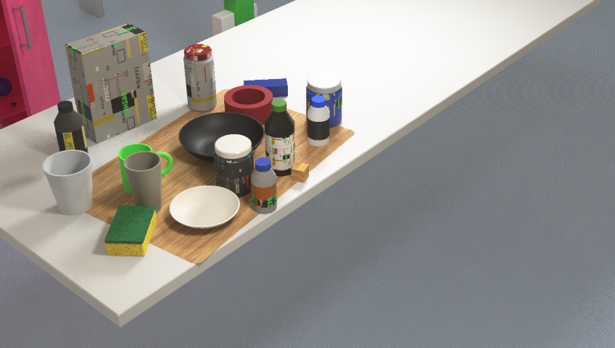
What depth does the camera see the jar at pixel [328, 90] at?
~1.77 m

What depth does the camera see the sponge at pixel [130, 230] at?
~1.46 m

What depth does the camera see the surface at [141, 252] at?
~1.45 m

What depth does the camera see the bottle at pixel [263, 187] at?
~1.53 m

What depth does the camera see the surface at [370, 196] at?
~2.79 m

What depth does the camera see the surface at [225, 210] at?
~1.56 m

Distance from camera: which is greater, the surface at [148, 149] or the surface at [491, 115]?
the surface at [491, 115]

